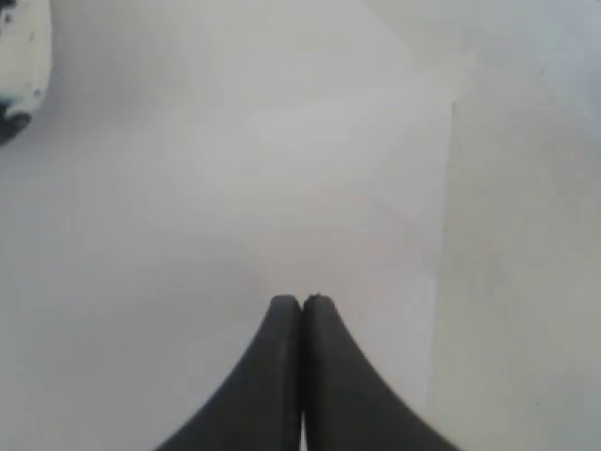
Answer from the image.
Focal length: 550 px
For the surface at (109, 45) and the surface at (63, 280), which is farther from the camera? surface at (109, 45)
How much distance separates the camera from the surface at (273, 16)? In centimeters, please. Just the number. 25
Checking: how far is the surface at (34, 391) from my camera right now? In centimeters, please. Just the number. 14
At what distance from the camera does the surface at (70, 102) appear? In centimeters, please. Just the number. 18
